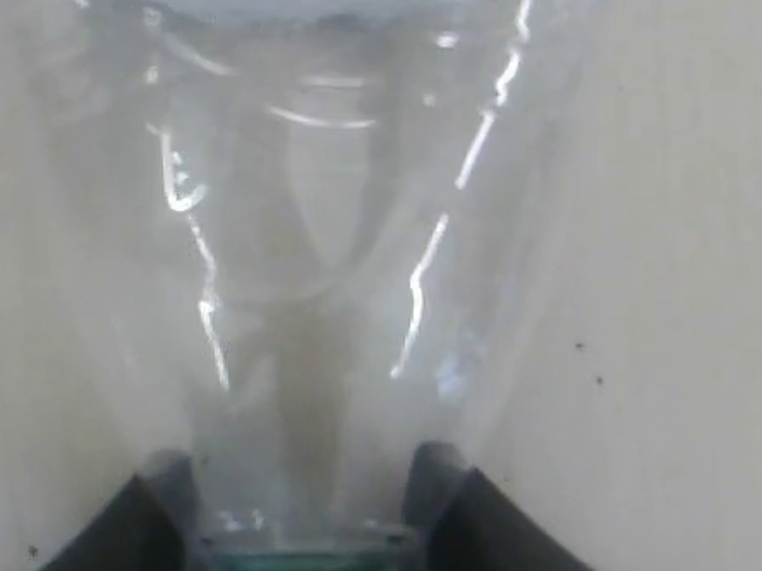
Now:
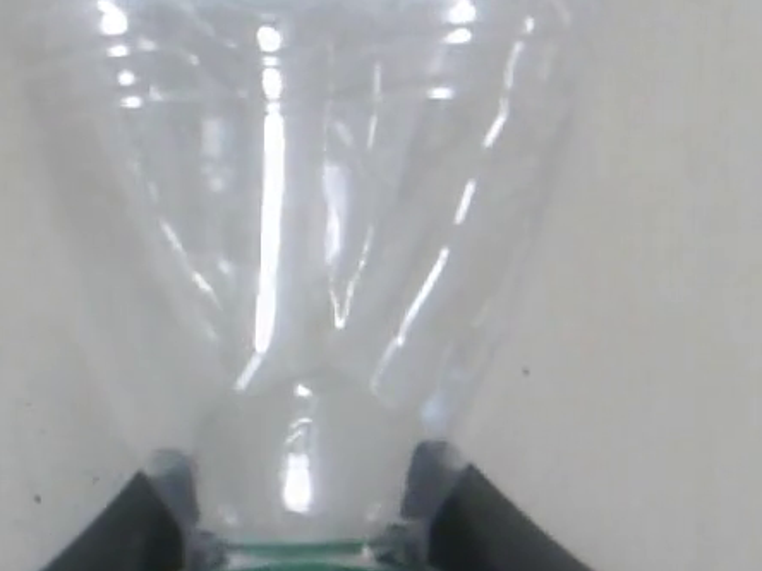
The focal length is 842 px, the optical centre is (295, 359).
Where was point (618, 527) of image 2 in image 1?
[701, 549]
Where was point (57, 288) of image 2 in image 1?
[34, 298]
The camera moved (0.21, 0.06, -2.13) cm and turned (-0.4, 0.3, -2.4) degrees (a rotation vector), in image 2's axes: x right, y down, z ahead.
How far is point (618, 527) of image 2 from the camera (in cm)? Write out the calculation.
Same point in image 1: (701, 549)
Lens distortion: small
Without the rotation = (701, 549) rotated by (0.4, -0.3, 2.4) degrees = (687, 559)
Shift in x = 687 − 618 = 69 px
Pixels from centre = 687 − 295 = 392 px
Depth = (focal length × move right − pixels from centre × move ahead) ÷ shift = (842 × 0.21 − 392 × (-2.13)) ÷ 69 = (176.82 − (-834.96)) ÷ 69 = 1011.78 ÷ 69 = 14.7 cm
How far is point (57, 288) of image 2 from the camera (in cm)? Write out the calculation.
Same point in image 1: (34, 298)
Lens distortion: small
Without the rotation = (34, 298) rotated by (0.4, -0.3, 2.4) degrees = (32, 281)
Shift in x = 32 − 57 = -25 px
Pixels from centre = 32 − 295 = -263 px
Depth = (focal length × move right − pixels from centre × move ahead) ÷ shift = (842 × 0.21 − (-263) × (-2.13)) ÷ (-25) = (176.82 − 560.19) ÷ (-25) = -383.37 ÷ (-25) = 15.3 cm
